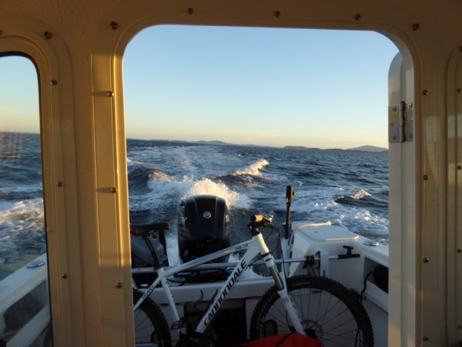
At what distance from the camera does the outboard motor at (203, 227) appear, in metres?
Maybe 4.071 m.
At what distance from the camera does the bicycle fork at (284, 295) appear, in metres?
Maybe 3.087 m.
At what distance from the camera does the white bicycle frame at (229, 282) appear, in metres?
Maybe 3.146 m.
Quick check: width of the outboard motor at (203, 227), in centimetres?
That'd be about 40.8 cm.
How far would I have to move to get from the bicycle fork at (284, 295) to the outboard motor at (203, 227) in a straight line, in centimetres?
The distance is about 116.8 cm.
